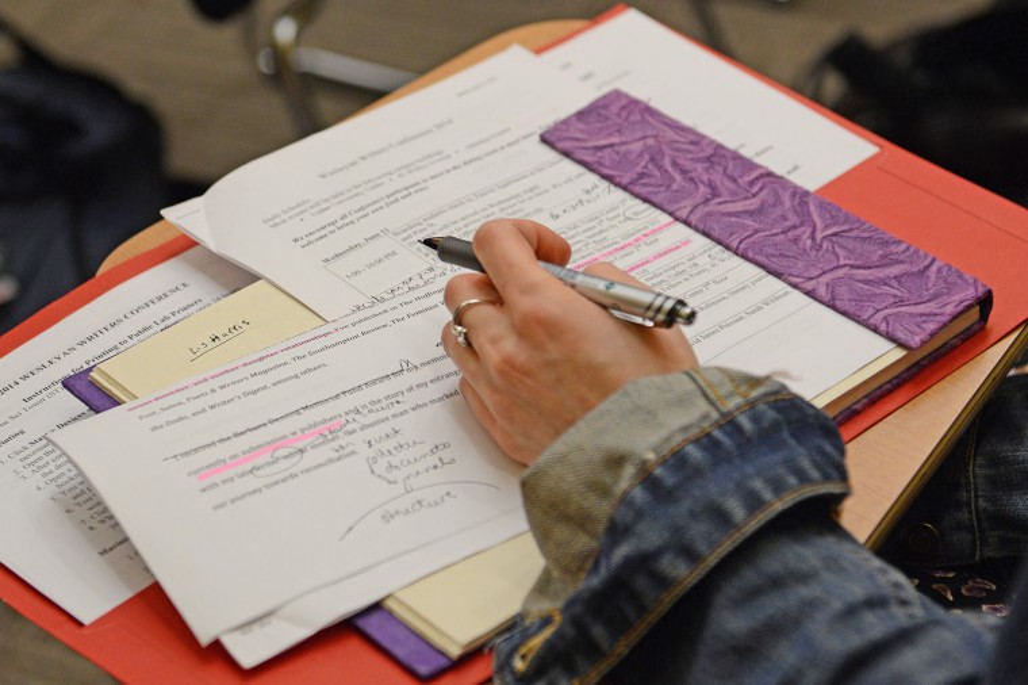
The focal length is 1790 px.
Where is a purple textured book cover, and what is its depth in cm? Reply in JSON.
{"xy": [770, 221], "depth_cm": 85.5}
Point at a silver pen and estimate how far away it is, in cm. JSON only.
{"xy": [586, 286], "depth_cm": 75.6}
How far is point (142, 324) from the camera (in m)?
0.843
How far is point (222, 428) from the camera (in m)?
0.753
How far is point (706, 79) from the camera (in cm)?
97.4
